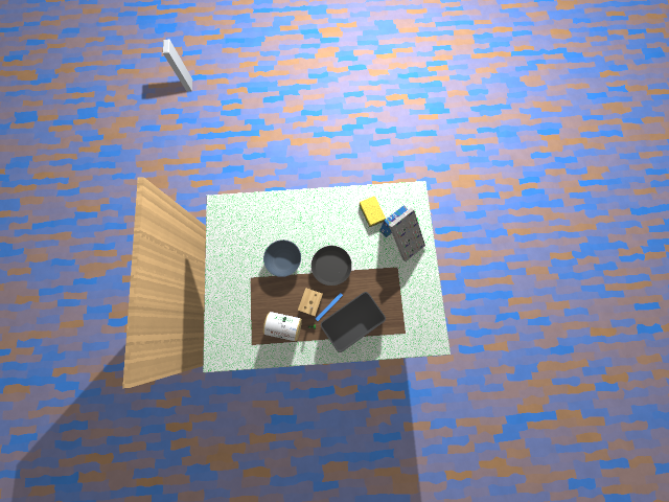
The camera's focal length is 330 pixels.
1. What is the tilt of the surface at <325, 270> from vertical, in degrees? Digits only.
90
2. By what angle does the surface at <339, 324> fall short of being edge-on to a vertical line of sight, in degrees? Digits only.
90
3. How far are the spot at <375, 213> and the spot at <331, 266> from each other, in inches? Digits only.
10
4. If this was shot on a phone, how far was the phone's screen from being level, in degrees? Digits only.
13
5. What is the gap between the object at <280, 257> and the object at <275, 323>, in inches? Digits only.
5
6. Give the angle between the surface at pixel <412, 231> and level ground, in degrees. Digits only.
51
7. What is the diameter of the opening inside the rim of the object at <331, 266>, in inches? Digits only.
5
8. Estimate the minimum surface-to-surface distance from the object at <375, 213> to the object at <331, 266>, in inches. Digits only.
5
